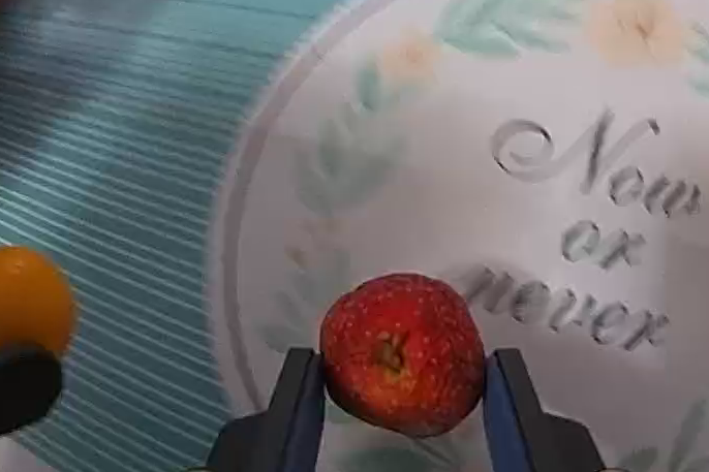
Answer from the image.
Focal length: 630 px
By my estimate, the red fruit @ column 402, row 350 is 4 inches from the camera.
